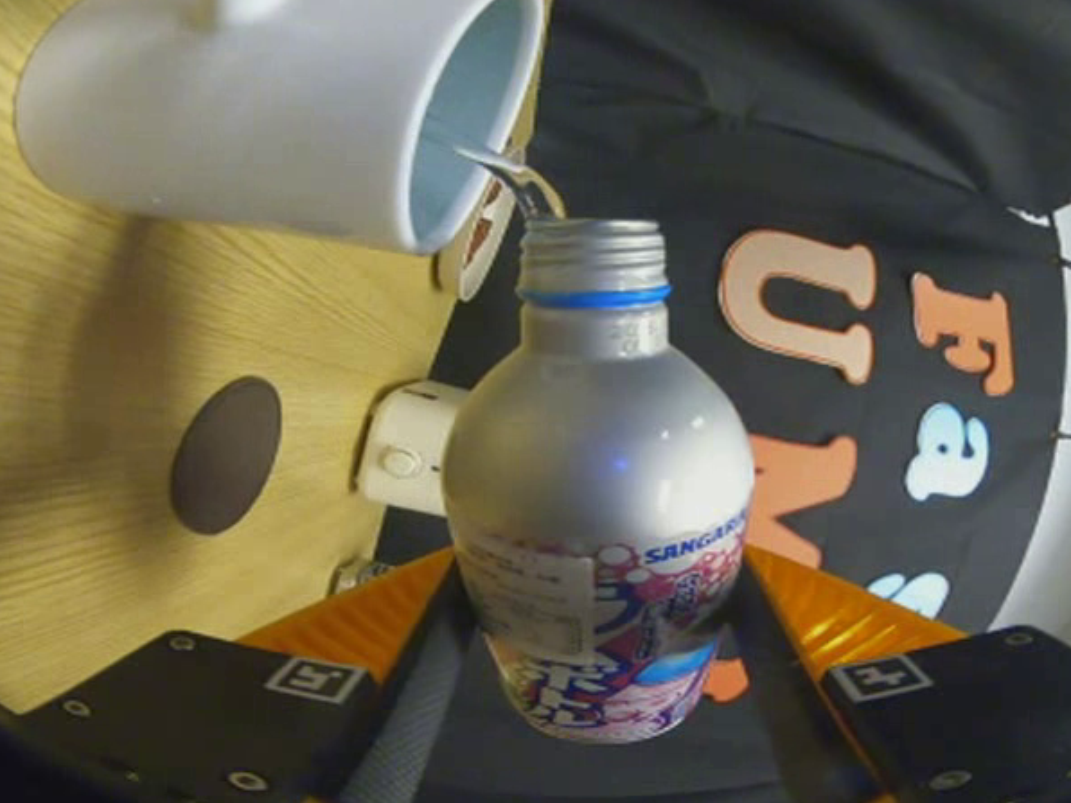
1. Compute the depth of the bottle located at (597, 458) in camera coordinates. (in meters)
Seen from the camera, the bottle located at (597, 458) lies at a depth of 0.096 meters.
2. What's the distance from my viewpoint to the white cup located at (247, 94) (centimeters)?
The white cup located at (247, 94) appears at a camera distance of 7.6 centimeters.
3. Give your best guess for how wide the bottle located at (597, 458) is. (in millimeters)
The bottle located at (597, 458) measures 58 millimeters across.
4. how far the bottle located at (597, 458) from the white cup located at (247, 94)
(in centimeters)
The Euclidean distance from the bottle located at (597, 458) to the white cup located at (247, 94) measures 9.1 centimeters.
